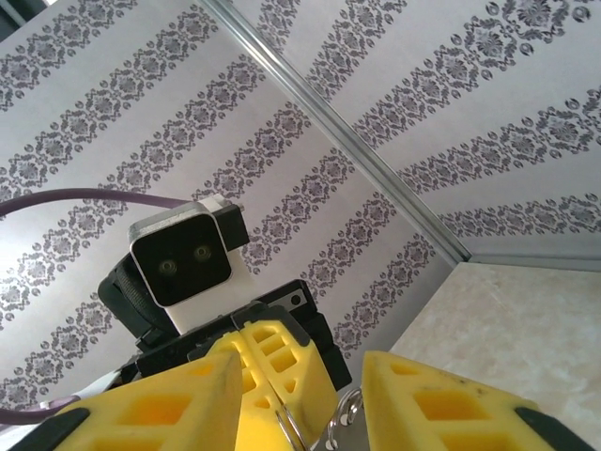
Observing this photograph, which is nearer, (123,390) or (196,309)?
(123,390)

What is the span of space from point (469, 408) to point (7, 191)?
32.42 inches

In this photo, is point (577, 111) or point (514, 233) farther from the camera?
point (514, 233)

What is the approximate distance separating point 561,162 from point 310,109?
47.1 cm

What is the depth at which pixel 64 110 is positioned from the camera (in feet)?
2.246

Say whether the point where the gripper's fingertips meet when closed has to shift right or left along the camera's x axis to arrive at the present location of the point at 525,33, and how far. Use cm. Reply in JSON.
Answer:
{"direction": "right", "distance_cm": 23.0}

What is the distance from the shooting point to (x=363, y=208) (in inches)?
31.92

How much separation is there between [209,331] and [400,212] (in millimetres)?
695

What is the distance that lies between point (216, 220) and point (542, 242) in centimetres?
61.8

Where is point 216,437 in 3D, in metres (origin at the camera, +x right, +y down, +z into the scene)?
(-0.016, 0.040, 0.070)

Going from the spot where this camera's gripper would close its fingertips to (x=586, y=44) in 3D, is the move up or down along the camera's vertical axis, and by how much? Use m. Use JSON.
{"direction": "up", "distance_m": 0.209}

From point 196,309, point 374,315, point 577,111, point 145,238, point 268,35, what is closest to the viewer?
point 145,238

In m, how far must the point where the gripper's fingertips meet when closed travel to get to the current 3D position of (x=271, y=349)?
0.076

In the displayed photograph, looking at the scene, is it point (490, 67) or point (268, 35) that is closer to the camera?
point (490, 67)

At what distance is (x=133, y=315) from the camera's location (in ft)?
0.874

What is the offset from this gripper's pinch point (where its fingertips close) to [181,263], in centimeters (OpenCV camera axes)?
(-6.1, -1.8, 9.3)

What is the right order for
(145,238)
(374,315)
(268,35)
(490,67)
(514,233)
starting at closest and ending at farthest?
1. (145,238)
2. (490,67)
3. (514,233)
4. (268,35)
5. (374,315)

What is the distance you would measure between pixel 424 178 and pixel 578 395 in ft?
1.418

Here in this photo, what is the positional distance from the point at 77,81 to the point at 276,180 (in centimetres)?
42.0

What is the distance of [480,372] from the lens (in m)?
0.532

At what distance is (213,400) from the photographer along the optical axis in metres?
0.068

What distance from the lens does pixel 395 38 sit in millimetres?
503

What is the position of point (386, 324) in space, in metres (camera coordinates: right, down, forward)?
(0.189, 0.209, 0.813)

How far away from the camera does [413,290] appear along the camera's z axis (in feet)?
2.723

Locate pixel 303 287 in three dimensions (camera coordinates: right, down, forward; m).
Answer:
(0.002, 0.035, 0.227)

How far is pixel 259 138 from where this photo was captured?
766 millimetres

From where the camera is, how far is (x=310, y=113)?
0.784 m
